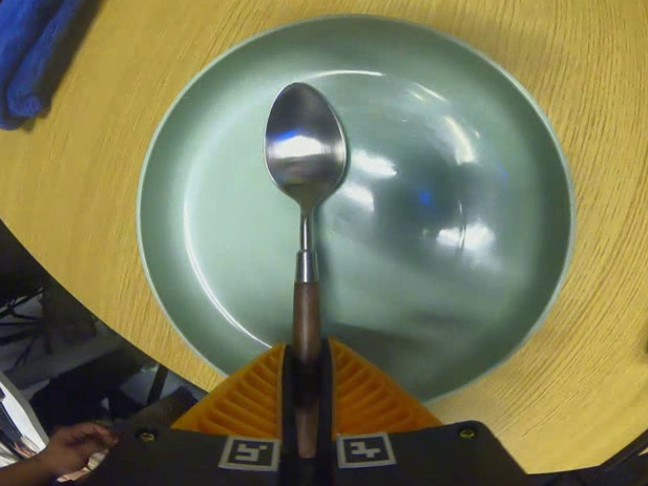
how far between the spoon at x=306, y=181 and the spot at pixel x=262, y=19
Use millimetres. Leave out the unit. Answer: 116
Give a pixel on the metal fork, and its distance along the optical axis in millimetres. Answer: not in view
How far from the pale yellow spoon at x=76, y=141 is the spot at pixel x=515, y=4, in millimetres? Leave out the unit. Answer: no pale yellow spoon in this image
